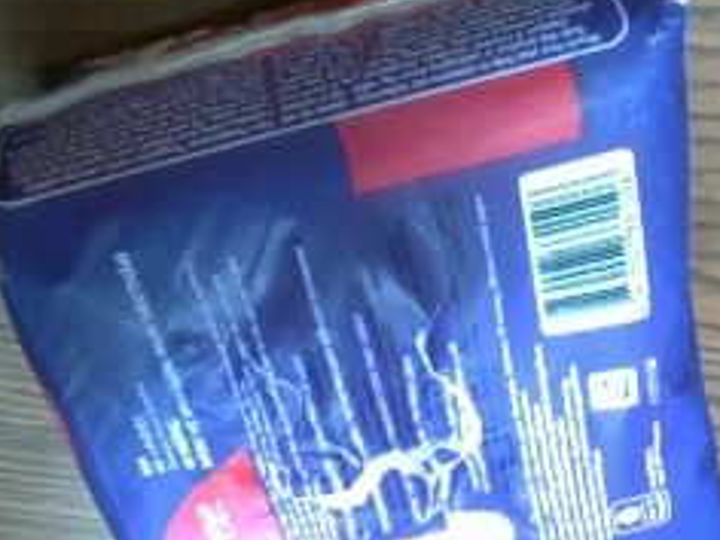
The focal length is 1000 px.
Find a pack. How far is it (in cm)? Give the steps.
Pixel: (337, 208)
Edges: (37, 375), (683, 249)
Span in pixels = sqrt((683 - 37)^2 + (375 - 249)^2) = 658 px
True span: about 11.4 cm
Depth = focal length * true span / span in pixels = 1000 * 11.4 / 658 = 17.3 cm
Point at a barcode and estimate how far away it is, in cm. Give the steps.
Pixel: (581, 196)
Edges: (528, 250), (643, 235)
Span in pixels = sqrt((643 - 528)^2 + (250 - 235)^2) = 116 px
True span: about 1.9 cm
Depth = focal length * true span / span in pixels = 1000 * 1.9 / 116 = 16.4 cm
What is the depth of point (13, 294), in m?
0.17
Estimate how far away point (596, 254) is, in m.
0.16
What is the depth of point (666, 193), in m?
0.16
